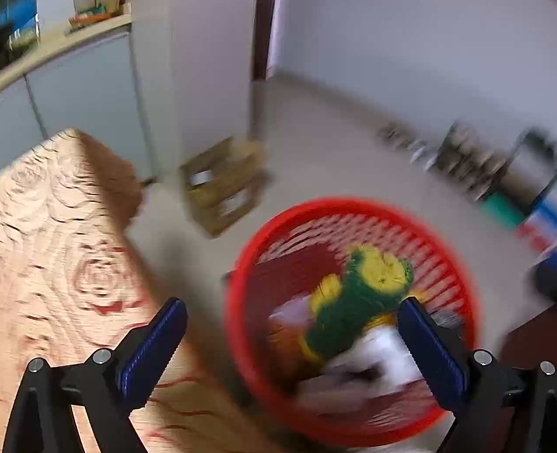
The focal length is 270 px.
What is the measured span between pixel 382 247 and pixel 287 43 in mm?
2129

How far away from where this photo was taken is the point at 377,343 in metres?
0.201

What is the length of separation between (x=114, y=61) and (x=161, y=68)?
217 millimetres

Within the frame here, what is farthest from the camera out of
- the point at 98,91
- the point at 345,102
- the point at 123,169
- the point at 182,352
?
the point at 345,102

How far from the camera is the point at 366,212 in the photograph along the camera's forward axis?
0.241m

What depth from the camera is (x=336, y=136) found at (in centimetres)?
154.1

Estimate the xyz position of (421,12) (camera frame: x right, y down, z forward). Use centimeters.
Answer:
(82.1, -126.7, 104.4)

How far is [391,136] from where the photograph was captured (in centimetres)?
150.7

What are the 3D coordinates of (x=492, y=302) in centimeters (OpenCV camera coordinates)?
(96.5, 34.7, 90.0)

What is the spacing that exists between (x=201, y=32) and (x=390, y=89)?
1.400 meters

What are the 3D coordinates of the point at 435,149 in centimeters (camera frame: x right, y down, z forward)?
(100.5, -49.7, 147.7)

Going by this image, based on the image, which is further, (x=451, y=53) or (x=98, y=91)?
(x=451, y=53)

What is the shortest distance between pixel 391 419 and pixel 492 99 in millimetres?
1729

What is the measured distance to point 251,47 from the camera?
30.11 inches

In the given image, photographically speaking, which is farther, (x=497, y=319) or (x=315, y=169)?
(x=315, y=169)

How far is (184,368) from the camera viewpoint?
0.448 feet

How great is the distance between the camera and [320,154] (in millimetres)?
1403

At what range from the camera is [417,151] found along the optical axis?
1.435 m

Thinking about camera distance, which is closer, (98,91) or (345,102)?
(98,91)

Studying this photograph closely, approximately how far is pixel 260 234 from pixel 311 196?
1.008 meters

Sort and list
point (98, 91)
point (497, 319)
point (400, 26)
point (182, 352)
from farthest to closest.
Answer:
1. point (400, 26)
2. point (497, 319)
3. point (98, 91)
4. point (182, 352)

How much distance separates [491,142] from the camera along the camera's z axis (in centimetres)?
122.7

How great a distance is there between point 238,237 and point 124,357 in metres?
0.971
